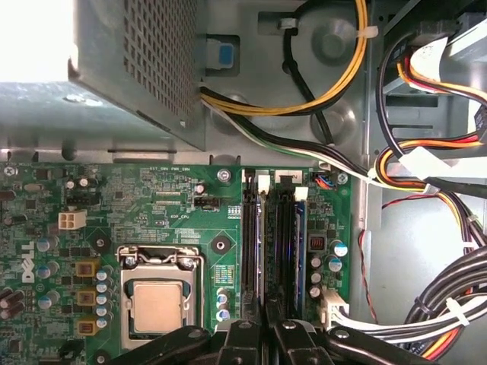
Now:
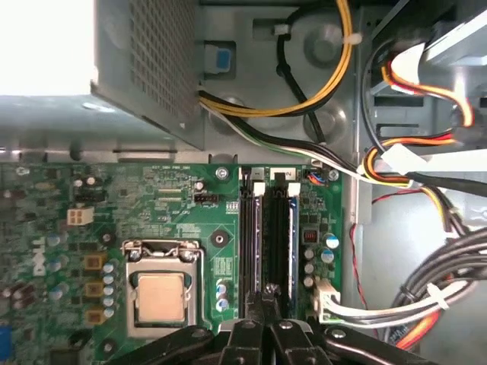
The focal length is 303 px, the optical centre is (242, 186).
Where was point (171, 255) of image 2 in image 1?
[169, 262]
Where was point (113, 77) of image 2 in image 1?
[100, 62]
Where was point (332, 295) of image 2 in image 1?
[341, 306]
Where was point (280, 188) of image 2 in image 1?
[286, 191]
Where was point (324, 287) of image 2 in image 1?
[332, 298]
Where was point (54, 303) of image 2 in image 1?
[43, 312]
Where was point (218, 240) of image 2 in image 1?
[219, 247]
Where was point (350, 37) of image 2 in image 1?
[365, 30]
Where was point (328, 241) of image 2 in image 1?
[336, 249]
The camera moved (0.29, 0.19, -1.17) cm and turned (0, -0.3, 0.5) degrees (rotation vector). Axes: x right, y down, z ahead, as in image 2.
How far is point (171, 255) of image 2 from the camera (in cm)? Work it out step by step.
Same point in image 1: (169, 262)
Lens distortion: small
Corrected for the turn = (169, 262) rotated by (0, 0.3, -0.5) degrees = (171, 263)
Disparity in y = 263 - 255 = 8 px, too small to triangulate
Depth by eye ≈ 19.8 cm
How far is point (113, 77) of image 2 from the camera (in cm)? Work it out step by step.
Same point in image 1: (100, 62)
Lens distortion: small
Corrected for the turn = (100, 62) rotated by (0, 0.3, -0.5) degrees = (101, 64)
Disparity in y = 64 - 77 = -13 px
Pixels from centre = 64 - 186 = -122 px
Depth = (focal length · move down - pixels from centre · move ahead) / disparity = (303 · 0.19 - (-122) · (-1.17)) / (-13) = (57.57 - 142.74) / (-13) = -85.17 / (-13) = 6.6 cm
